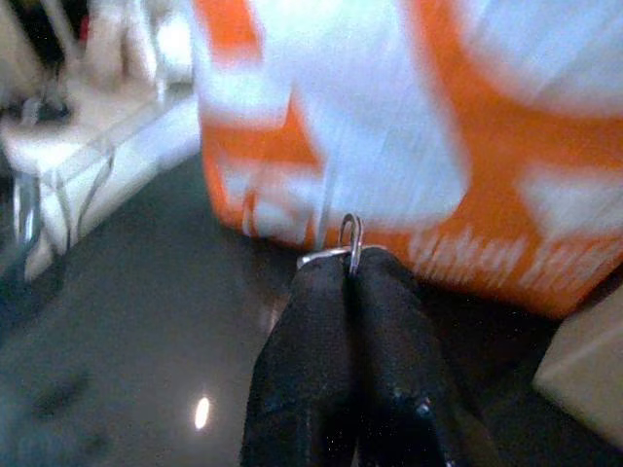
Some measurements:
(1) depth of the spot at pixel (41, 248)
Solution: 0.274 m.
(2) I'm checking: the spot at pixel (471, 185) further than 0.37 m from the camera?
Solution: No.
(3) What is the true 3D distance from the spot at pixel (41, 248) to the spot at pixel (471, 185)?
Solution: 0.279 m.
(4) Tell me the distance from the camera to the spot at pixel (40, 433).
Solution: 0.207 m.
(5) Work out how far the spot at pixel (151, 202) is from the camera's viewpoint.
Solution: 0.294 m.
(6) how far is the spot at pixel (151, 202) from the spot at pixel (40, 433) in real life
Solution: 0.156 m.
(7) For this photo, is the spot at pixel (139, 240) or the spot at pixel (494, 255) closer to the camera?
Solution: The spot at pixel (494, 255).
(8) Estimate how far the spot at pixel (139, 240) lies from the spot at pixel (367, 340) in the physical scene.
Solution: 0.248 m.
